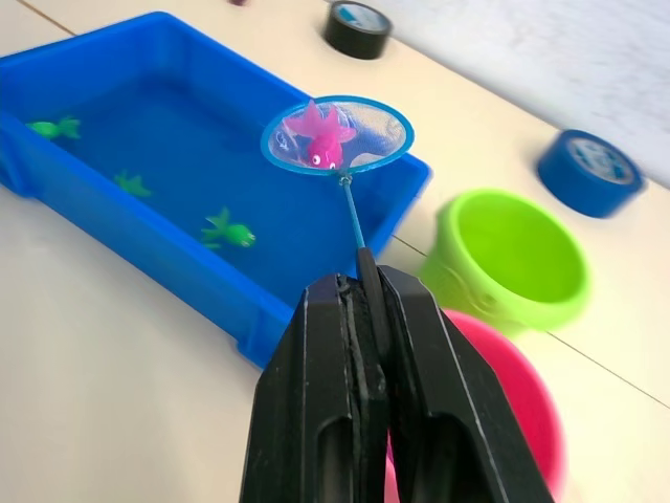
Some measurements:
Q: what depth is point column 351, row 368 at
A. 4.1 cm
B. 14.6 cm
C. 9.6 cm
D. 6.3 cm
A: D. 6.3 cm
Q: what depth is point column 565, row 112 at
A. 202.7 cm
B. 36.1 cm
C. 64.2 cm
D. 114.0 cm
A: C. 64.2 cm
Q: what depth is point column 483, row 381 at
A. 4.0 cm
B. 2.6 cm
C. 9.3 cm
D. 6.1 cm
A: D. 6.1 cm
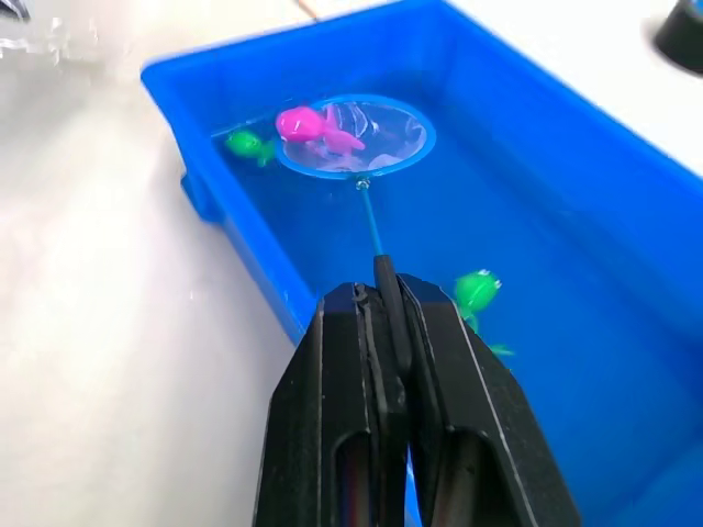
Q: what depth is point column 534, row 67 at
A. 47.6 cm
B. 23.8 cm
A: B. 23.8 cm
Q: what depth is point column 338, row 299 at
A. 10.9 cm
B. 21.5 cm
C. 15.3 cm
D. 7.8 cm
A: D. 7.8 cm
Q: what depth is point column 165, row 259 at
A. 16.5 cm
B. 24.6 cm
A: B. 24.6 cm
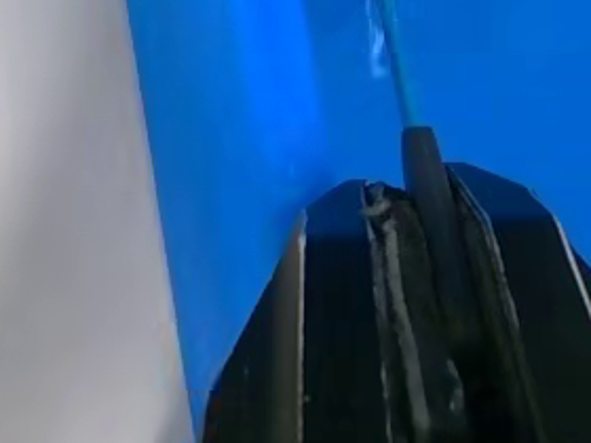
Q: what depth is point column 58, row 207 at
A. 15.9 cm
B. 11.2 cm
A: A. 15.9 cm
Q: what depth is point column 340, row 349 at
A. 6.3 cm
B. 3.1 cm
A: A. 6.3 cm
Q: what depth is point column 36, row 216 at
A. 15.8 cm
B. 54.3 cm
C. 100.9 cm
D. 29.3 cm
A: A. 15.8 cm
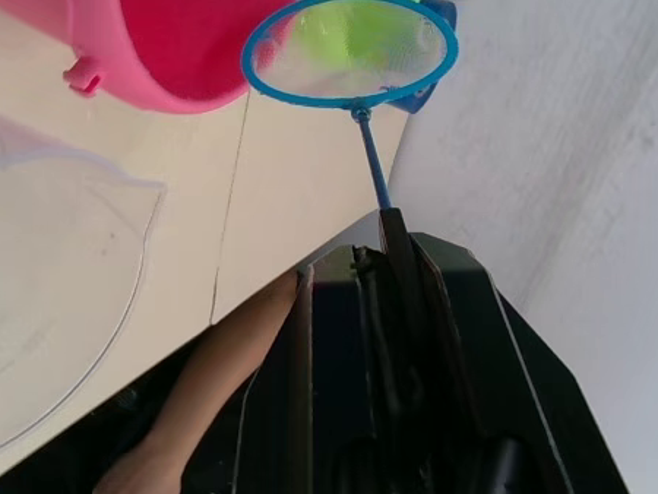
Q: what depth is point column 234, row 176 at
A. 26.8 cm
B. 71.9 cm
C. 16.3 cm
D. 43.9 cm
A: D. 43.9 cm
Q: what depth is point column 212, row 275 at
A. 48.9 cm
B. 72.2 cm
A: A. 48.9 cm
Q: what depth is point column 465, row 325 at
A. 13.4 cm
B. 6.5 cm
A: B. 6.5 cm
